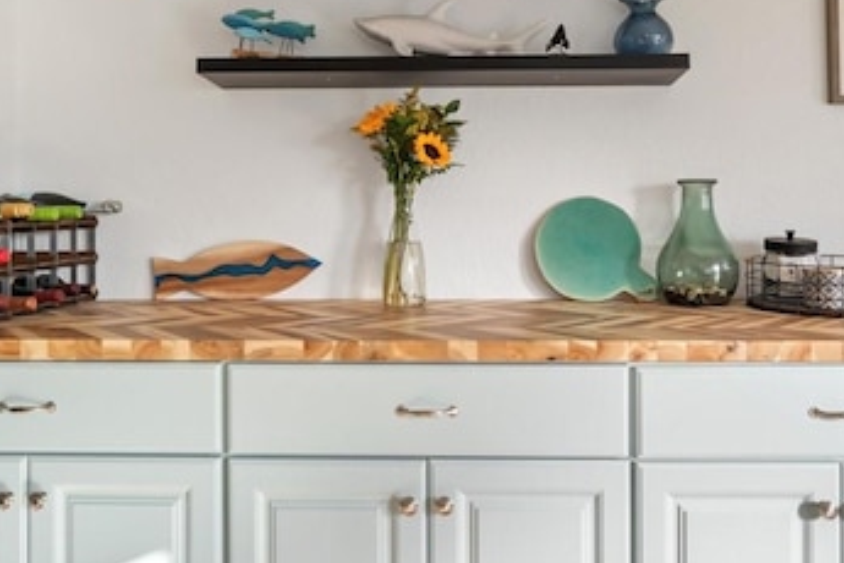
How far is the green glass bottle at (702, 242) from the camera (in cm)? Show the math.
Edges: (698, 178), (697, 306)
True size ≈ 33.0 cm
Apparent size = √((698 - 697)² + (306 - 178)²) = 128 px
Focal length ≈ 750 px
Distance = focal length · true size / apparent size = 750 · 33.0 / 128 = 193.4 cm
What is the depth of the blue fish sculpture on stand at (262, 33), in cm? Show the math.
Edges: (223, 26), (315, 26)
True size ≈ 24.1 cm
Apparent size = 315 - 223 = 92 px
Distance = focal length · true size / apparent size = 750 · 24.1 / 92 = 196.5 cm
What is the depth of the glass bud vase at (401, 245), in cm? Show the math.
Edges: (403, 183), (403, 308)
True size ≈ 32.5 cm
Apparent size = 308 - 183 = 125 px
Distance = focal length · true size / apparent size = 750 · 32.5 / 125 = 195.0 cm
